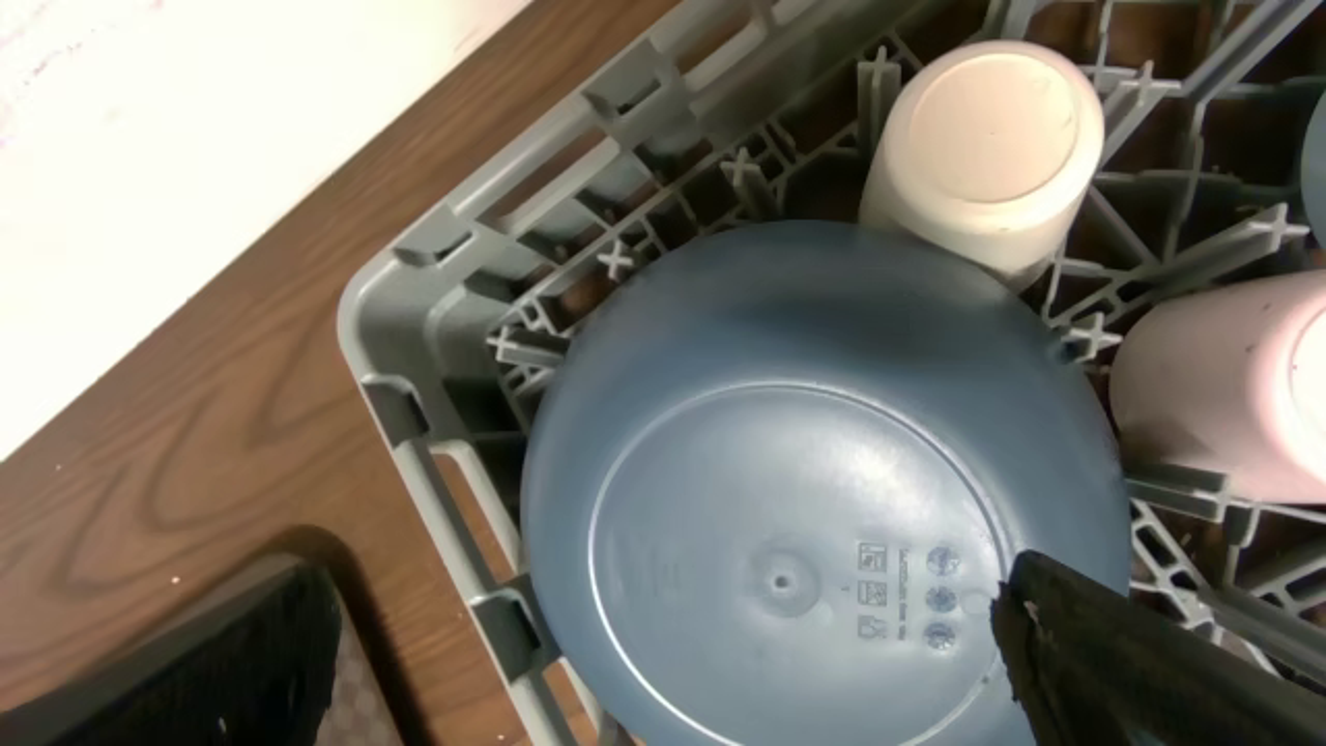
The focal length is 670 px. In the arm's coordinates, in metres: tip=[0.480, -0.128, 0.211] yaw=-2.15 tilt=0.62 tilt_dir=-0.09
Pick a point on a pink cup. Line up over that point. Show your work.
Pink cup: at (1217, 380)
Where the gripper would land: (766, 534)
Gap right in the image ≈ 0.118 m
Gap up in the image ≈ 0.043 m
Image right, in the arm's axes = (cos(yaw), sin(yaw)) = (cos(-2.15), sin(-2.15)) = (-0.547, -0.837)
Image up, in the arm's axes = (-sin(yaw), cos(yaw)) = (0.837, -0.547)
Move = gap right × image right + gap up × image up = 0.118 × (-0.547, -0.837) + 0.043 × (0.837, -0.547) = (-0.029, -0.122) m
Target = tip + move = (0.480, -0.128) + (-0.029, -0.122) = (0.451, -0.250) m
Distance to move = √((-0.029)² + (-0.122)²) = 0.125 m
Lined up to begin with (within 0.02 m)? 0.125 ≥ 0.02, so no
